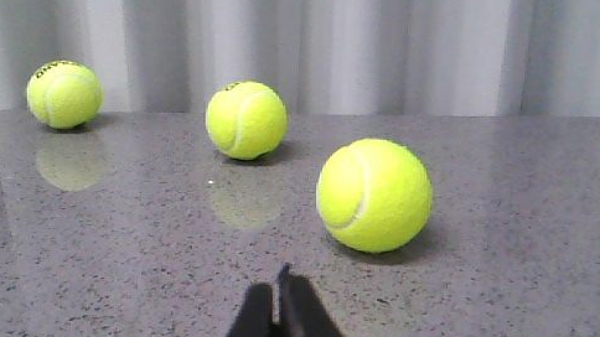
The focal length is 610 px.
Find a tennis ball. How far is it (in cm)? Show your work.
Position in the image: (373, 185)
Opposite edges: (316, 195), (432, 195)
Apparent span = 432 - 316 = 116 px
Physical span ≈ 6.5 cm
Distance = focal length * physical span / apparent span = 610 * 6.5 / 116 = 34.2 cm
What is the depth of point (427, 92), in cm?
67.4
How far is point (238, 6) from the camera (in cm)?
63.2
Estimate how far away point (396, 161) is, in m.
0.34
